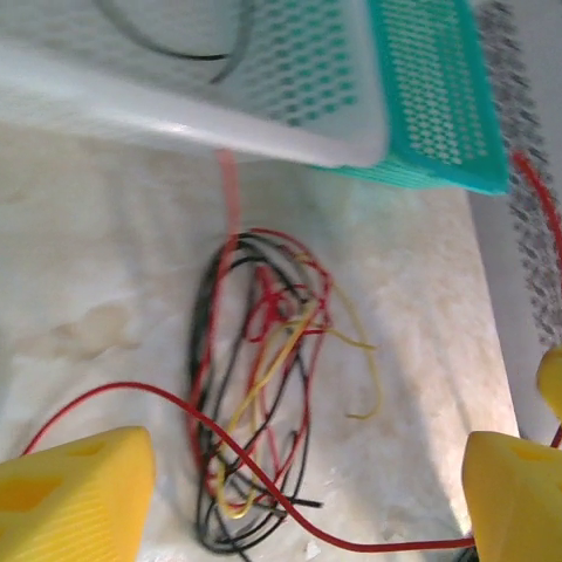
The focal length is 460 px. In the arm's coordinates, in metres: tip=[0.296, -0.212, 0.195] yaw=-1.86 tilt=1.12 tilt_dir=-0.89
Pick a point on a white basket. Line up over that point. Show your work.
White basket: pixel (40, 63)
Going straight down, the gripper lands at: (5, 457)
Gap right in the image ≈ -0.050 m (measured in the arm's xy plane; from this camera angle, the point appears right of the landing spot)
Gap up in the image ≈ 0.111 m
Image right, in the arm's axes = (cos(yaw), sin(yaw)) = (cos(-1.86), sin(-1.86)) = (-0.285, -0.958)
Image up, in the arm's axes = (-sin(yaw), cos(yaw)) = (0.958, -0.285)
Move = gap right × image right + gap up × image up = -0.050 × (-0.285, -0.958) + 0.111 × (0.958, -0.285) = (0.121, 0.016) m
Goal = tip + move = (0.296, -0.212) + (0.121, 0.016) = (0.417, -0.196) m
Length of the move = √(0.121² + 0.016²) = 0.122 m
Lined up already (within 0.02 m)? 0.122 ≥ 0.02, so no
